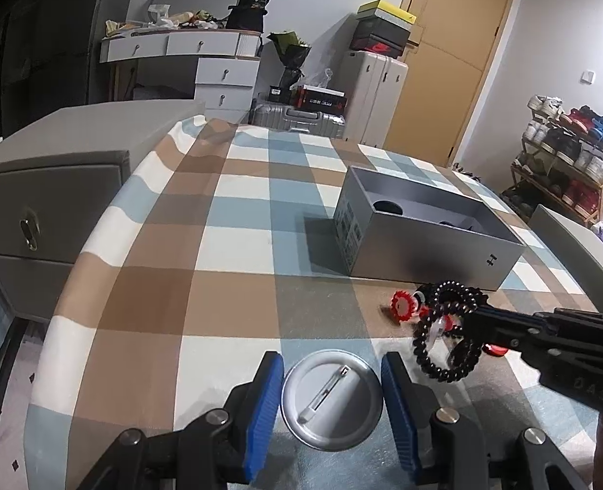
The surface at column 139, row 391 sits 5 inches from the camera.
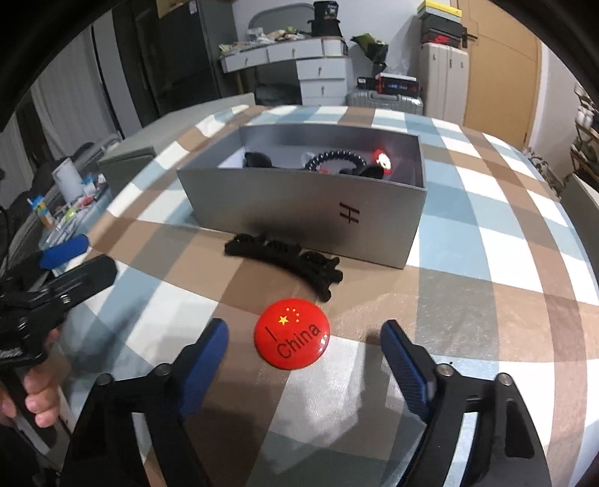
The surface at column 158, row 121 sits 22 inches from the camera.
